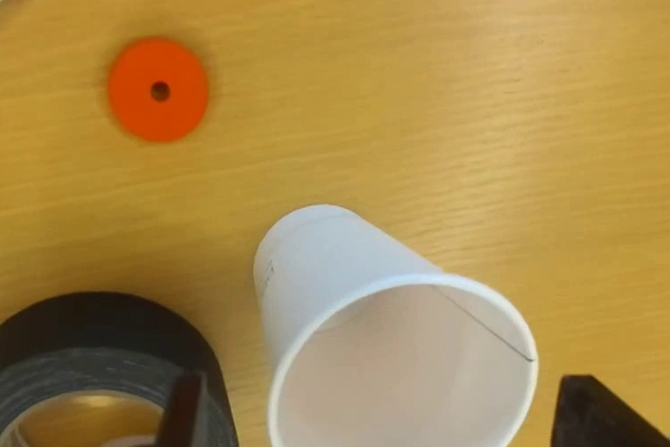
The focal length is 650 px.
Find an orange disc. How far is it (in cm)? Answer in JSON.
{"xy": [156, 82], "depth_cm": 24.0}
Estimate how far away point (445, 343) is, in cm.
25.0
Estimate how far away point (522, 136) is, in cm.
28.7
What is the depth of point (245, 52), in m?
0.251
